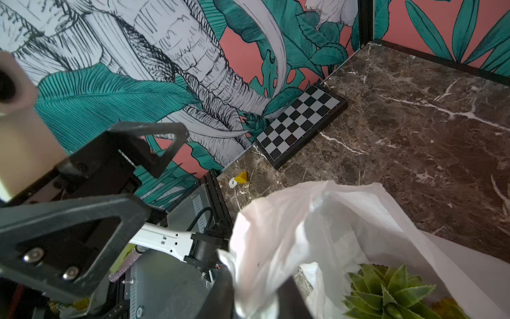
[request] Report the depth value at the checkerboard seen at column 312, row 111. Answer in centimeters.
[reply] 56.3 centimeters
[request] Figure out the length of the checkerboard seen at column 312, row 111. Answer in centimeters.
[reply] 27.2 centimeters
